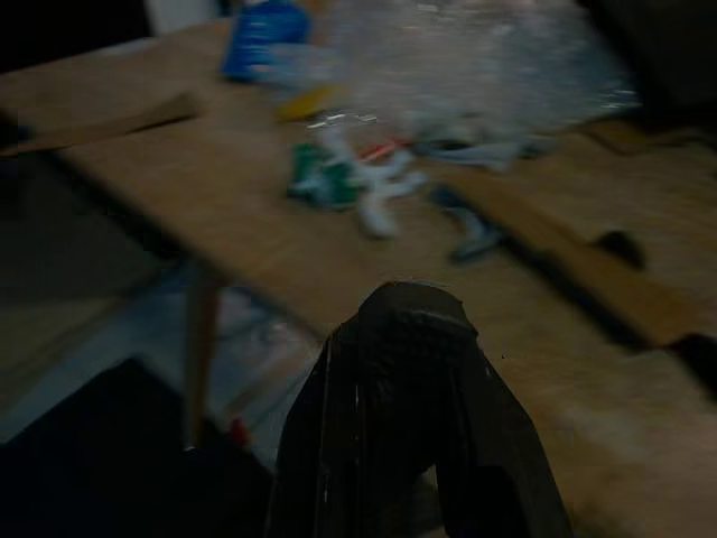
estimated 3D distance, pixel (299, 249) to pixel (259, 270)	25 millimeters
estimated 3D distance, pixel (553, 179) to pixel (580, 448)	182 millimeters
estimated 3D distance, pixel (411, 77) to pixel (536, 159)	102 millimeters
